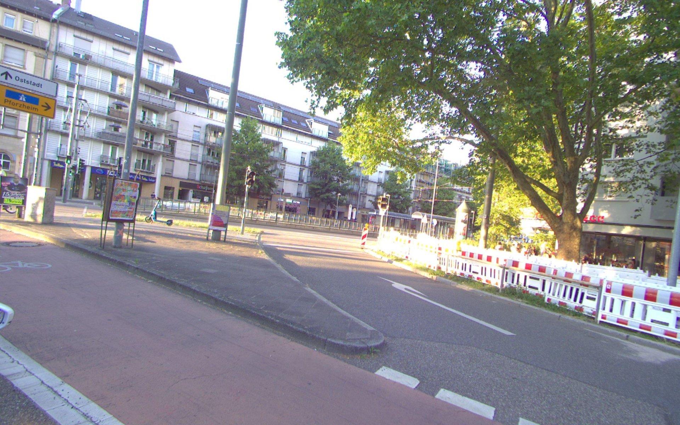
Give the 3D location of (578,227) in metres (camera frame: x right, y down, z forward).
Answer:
(10.61, 0.25, 15.63)

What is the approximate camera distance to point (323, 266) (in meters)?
11.0

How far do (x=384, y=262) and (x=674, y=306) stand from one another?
983 cm

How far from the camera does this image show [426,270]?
44.7 ft

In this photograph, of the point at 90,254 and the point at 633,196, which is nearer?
the point at 90,254

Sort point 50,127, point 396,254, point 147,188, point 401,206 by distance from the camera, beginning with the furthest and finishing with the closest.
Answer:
point 401,206
point 147,188
point 50,127
point 396,254

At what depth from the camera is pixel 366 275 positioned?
10284 mm

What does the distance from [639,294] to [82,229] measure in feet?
46.7

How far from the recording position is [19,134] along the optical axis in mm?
37664

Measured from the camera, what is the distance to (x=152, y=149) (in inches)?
1865

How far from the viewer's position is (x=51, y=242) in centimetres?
816

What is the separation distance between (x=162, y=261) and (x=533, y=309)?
28.5ft

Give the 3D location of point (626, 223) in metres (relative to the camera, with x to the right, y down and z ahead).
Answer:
(19.04, 0.09, 23.35)

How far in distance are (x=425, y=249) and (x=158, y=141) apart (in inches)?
1809

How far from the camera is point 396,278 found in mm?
10722

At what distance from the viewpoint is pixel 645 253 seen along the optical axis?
22485 millimetres

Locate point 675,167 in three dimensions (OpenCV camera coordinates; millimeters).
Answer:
(20392, -3184, 21331)

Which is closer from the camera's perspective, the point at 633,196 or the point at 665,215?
the point at 665,215

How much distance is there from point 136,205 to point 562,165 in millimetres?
17718

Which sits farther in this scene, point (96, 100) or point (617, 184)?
point (96, 100)

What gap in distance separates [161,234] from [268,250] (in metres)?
3.65

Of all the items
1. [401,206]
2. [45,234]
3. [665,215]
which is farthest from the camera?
[401,206]

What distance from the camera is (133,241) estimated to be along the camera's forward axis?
9290 mm
